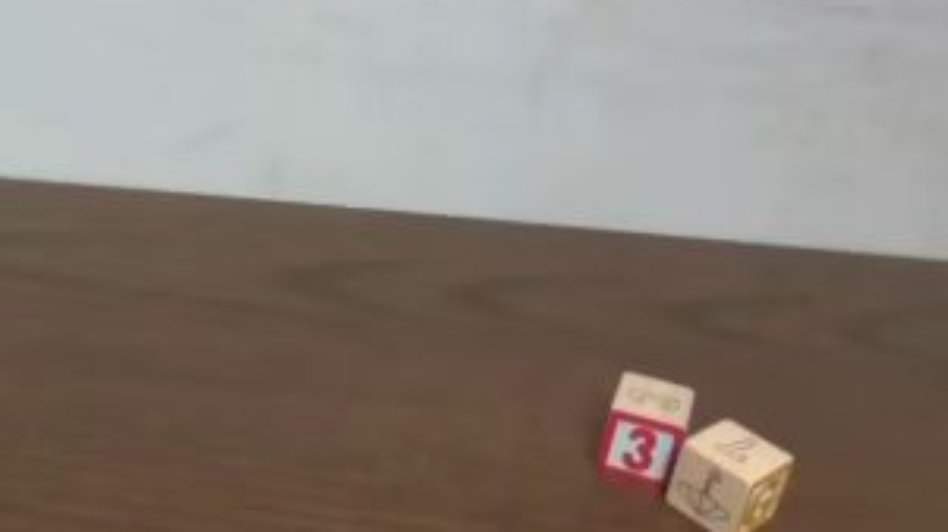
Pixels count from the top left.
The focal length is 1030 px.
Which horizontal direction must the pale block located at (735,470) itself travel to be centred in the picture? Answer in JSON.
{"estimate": "left"}
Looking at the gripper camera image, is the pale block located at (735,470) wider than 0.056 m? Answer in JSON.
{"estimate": false}
